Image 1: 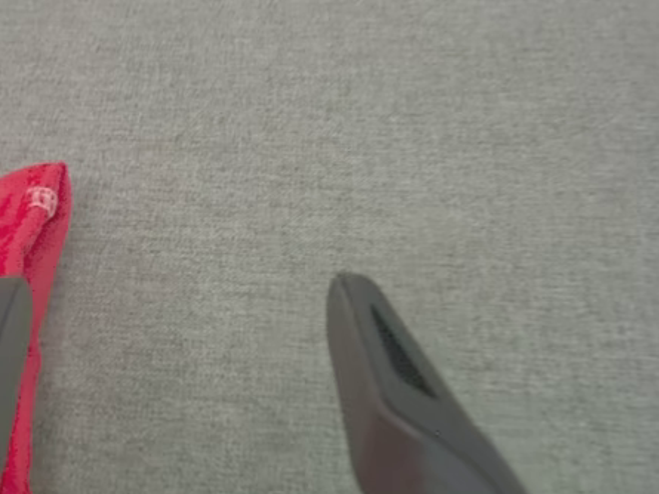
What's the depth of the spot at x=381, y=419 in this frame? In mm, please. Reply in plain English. That's 90 mm.
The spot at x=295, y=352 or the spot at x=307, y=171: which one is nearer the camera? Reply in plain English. The spot at x=295, y=352.
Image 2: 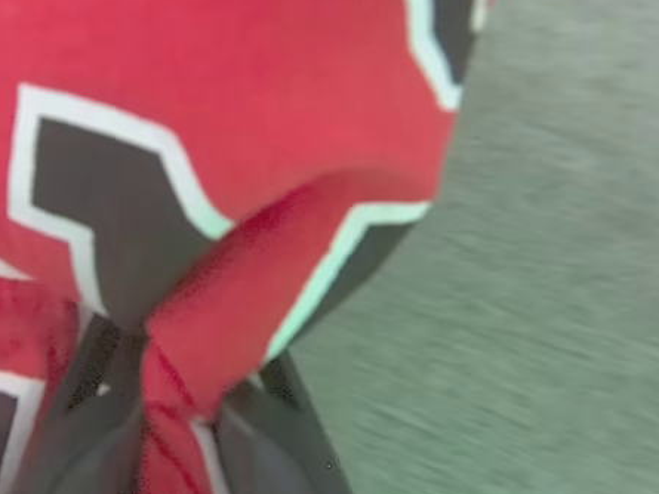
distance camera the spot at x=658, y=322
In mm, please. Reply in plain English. It's about 136 mm away.
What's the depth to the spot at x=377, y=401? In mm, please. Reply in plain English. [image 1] It's roughly 91 mm from the lens.
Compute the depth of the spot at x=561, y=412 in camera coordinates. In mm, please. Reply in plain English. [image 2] The camera is 136 mm from the spot at x=561, y=412.
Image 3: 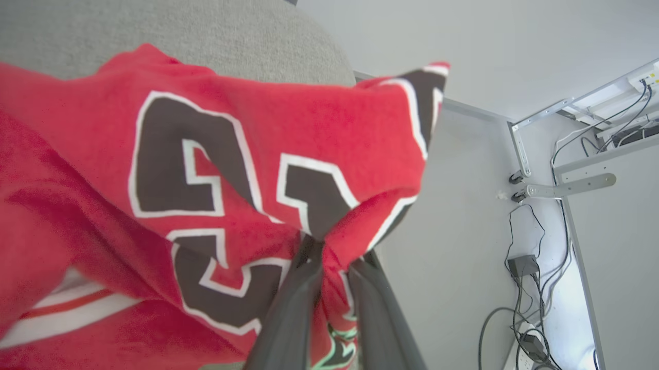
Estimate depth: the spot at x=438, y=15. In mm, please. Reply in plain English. 490 mm, roughly.
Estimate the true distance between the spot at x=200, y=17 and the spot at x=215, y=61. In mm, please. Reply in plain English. roughly 53 mm
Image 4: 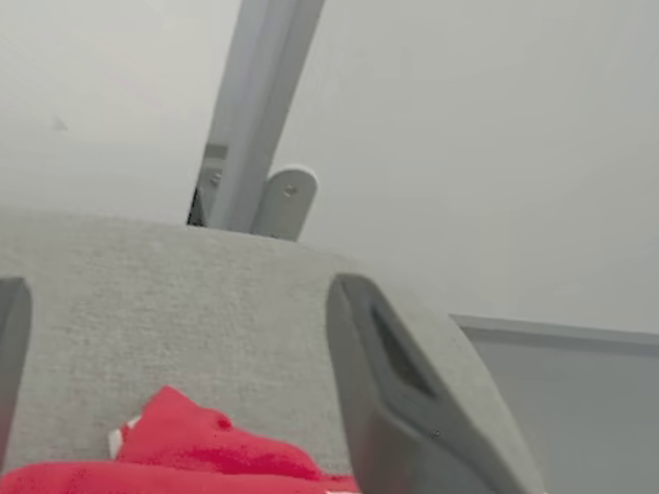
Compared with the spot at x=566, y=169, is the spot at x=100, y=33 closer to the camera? Yes
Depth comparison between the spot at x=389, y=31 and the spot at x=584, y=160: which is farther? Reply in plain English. The spot at x=584, y=160 is the more distant one.
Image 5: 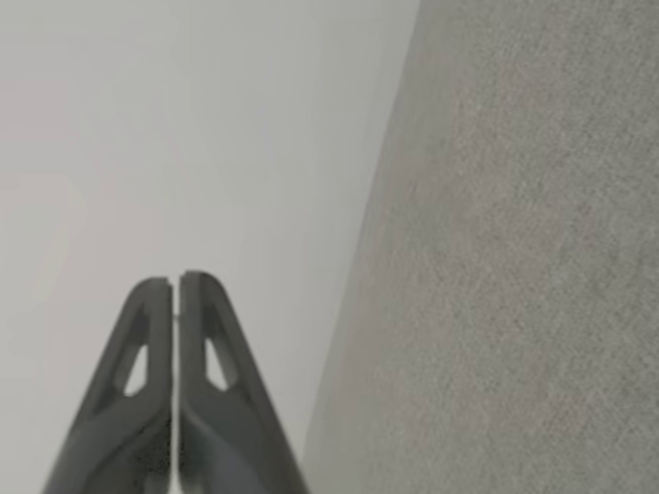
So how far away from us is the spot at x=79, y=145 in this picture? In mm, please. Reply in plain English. I'd say 494 mm.
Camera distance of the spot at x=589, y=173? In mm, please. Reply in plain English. 241 mm from the camera.
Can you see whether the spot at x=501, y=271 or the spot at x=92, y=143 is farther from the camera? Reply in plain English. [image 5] The spot at x=92, y=143 is further.
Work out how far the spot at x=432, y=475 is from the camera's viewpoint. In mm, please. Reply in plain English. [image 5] Roughly 340 mm from the viewpoint.
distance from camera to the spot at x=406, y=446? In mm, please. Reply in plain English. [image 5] The depth is 367 mm.
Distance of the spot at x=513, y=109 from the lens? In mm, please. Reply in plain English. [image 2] Roughly 130 mm from the viewpoint.
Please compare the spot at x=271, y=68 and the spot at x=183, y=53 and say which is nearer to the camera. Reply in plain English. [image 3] The spot at x=183, y=53, by the look of it.
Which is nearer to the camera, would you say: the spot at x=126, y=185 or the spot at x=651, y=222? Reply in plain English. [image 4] The spot at x=126, y=185 is nearer the lens.
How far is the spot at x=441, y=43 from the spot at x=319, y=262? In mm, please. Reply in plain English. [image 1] roughly 97 mm
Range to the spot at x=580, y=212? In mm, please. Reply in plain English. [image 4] It's roughly 732 mm from the lens.
